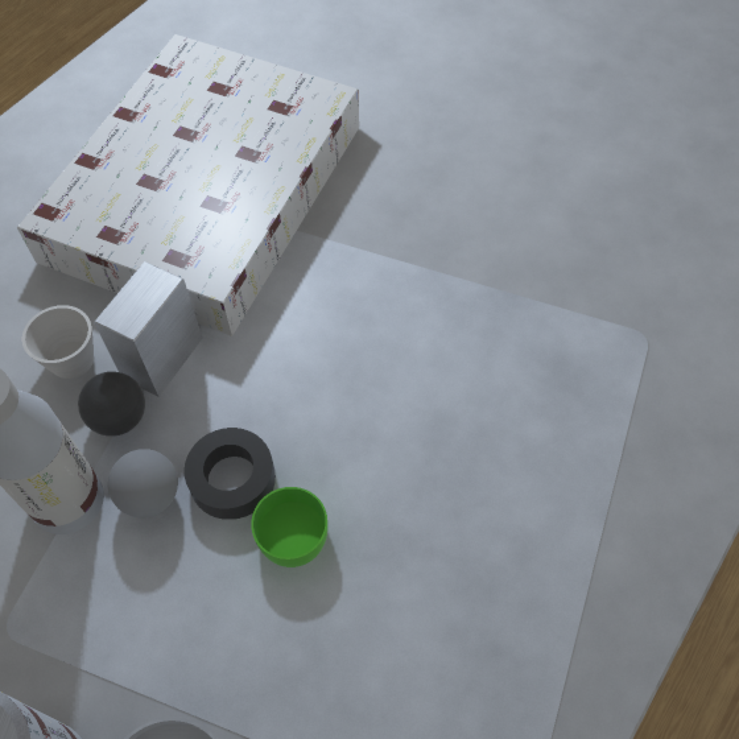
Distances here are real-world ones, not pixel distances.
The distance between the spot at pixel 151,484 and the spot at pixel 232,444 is 0.06 m.
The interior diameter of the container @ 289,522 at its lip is 0.04 m.
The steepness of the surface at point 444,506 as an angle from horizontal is 0°.
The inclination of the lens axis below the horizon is 60°.
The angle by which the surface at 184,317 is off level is 90°.
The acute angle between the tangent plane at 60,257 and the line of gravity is 0°.
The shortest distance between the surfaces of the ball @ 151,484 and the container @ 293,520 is 0.05 m.
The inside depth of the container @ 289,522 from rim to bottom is 0.02 m.
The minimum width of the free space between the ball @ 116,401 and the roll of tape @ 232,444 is 0.04 m.
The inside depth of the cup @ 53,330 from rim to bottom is 0.03 m.
